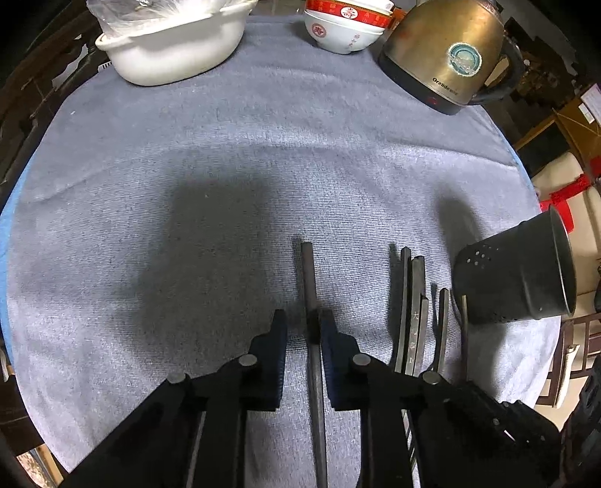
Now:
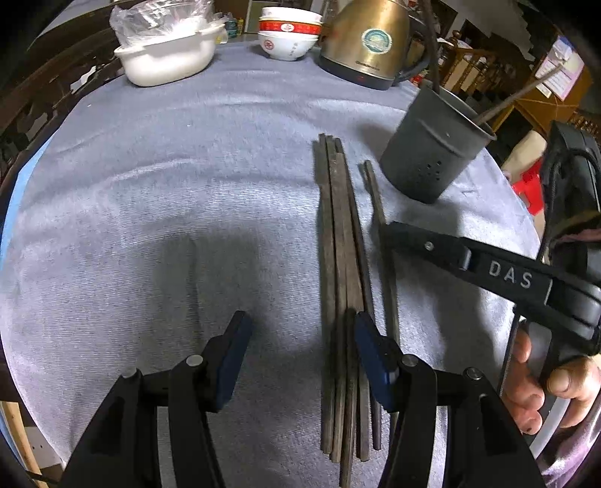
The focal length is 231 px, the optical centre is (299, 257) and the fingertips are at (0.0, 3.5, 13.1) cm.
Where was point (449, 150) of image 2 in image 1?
[528, 312]
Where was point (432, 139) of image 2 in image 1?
[520, 294]
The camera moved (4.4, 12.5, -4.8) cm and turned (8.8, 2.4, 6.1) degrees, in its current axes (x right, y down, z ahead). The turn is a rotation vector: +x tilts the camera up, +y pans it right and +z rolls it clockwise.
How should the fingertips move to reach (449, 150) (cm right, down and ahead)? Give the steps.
Same point in image 1: (528, 312)
Lens distortion: too large to triangulate
Estimated depth ≈ 14.3 cm
Right of the camera ≈ 12.1 cm
Down from the camera ≈ -8.7 cm
From the fingertips = (right, down, depth) - fingertips = (12.1, -8.7, 14.3) - (0.0, 3.5, 13.1) = (12.1, -12.2, 1.2) cm
Would the fingertips close on that exact spot? no
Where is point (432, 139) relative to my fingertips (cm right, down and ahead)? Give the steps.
Same point in image 1: (520, 294)
Lens distortion: too large to triangulate
Estimated depth ≈ 14.6 cm
Right of the camera ≈ 10.8 cm
Down from the camera ≈ -9.6 cm
From the fingertips = (right, down, depth) - fingertips = (10.8, -9.6, 14.6) - (0.0, 3.5, 13.1) = (10.8, -13.1, 1.5) cm
Would the fingertips close on that exact spot? no
